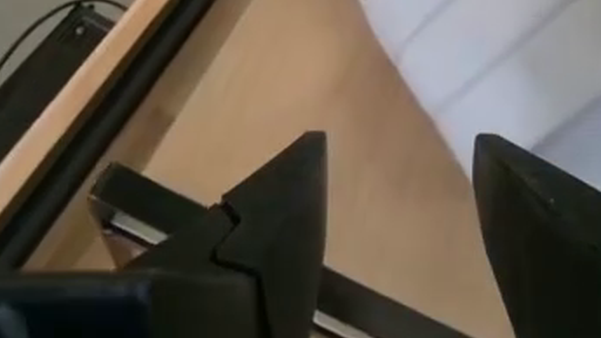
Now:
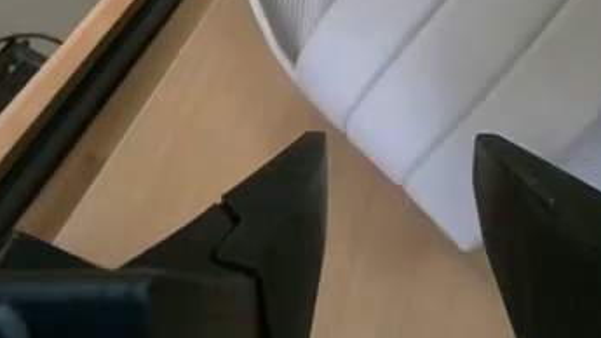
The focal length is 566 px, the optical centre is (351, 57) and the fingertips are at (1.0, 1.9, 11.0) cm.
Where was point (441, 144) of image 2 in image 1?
[473, 88]
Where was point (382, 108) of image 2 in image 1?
[428, 49]
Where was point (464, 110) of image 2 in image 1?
[496, 60]
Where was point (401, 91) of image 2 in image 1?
[447, 36]
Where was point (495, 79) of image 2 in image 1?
[529, 35]
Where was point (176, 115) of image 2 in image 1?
[238, 74]
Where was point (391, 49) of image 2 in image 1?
[439, 2]
